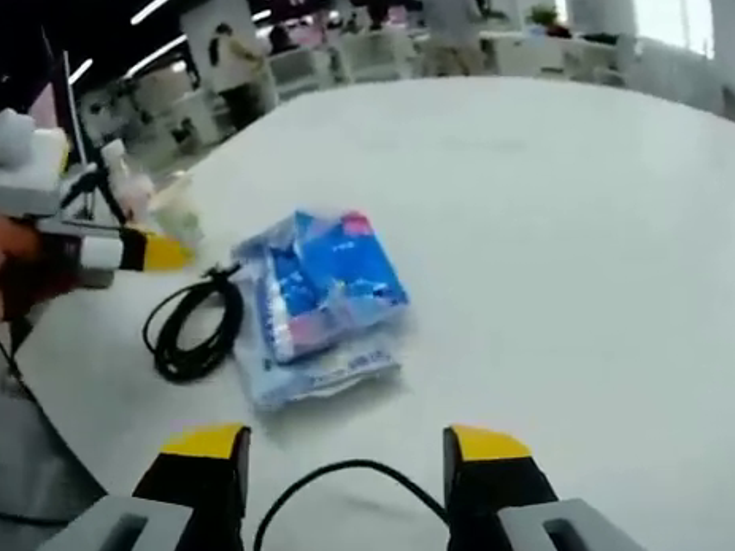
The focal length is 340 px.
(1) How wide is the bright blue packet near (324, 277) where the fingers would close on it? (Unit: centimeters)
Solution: Something like 12.0 cm.
